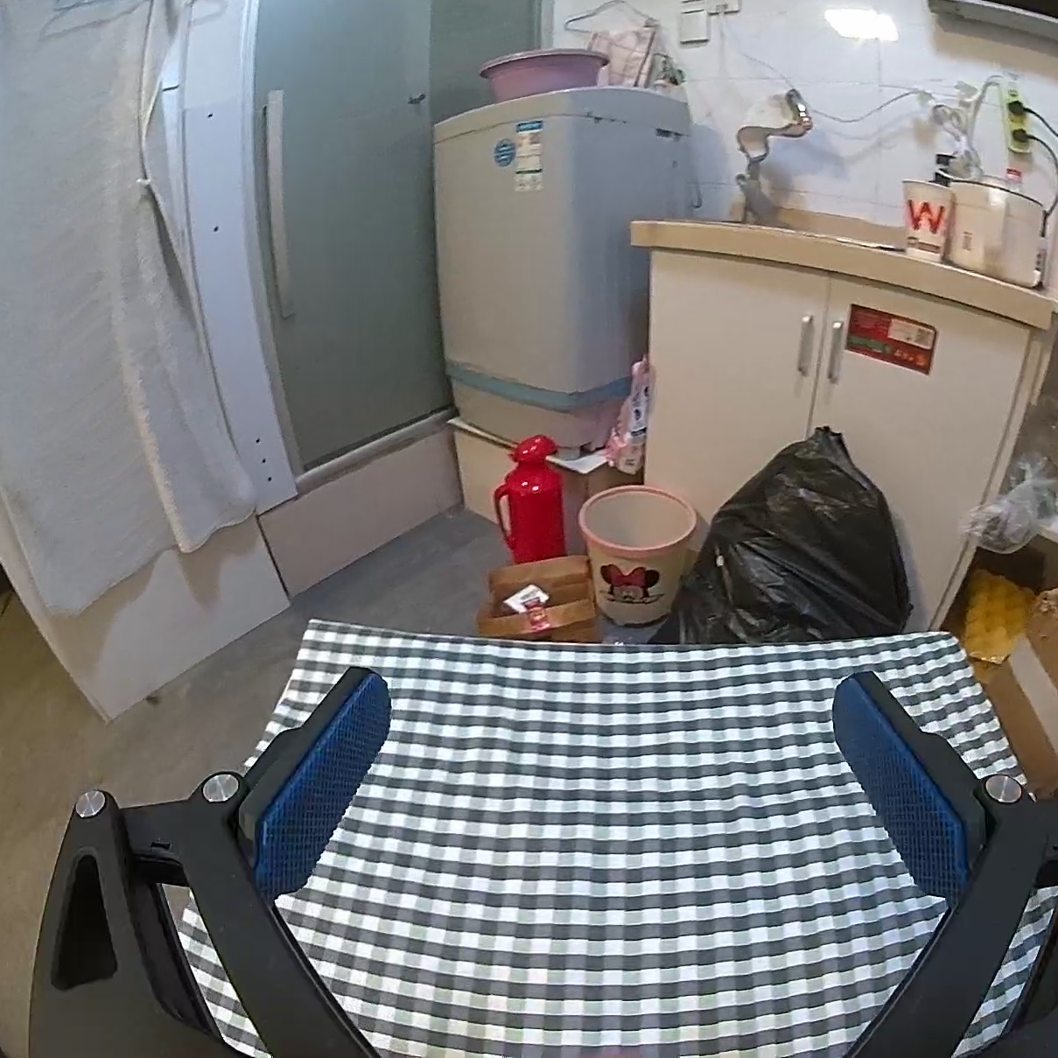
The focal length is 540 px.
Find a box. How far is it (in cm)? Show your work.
Pixel: (570, 617)
Edge pixels: (490, 599), (593, 599)
Apparent span = 593 - 490 = 103 px
Physical span ≈ 17.2 cm
Distance = focal length × physical span / apparent span = 540 × 17.2 / 103 = 90.2 cm
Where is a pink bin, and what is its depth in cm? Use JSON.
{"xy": [531, 72], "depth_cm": 89.7}
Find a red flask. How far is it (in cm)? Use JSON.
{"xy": [531, 486], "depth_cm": 108.4}
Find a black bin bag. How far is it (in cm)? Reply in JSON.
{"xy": [798, 562], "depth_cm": 84.7}
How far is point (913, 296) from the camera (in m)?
0.67
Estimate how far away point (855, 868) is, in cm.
25.5
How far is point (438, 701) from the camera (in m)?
0.37
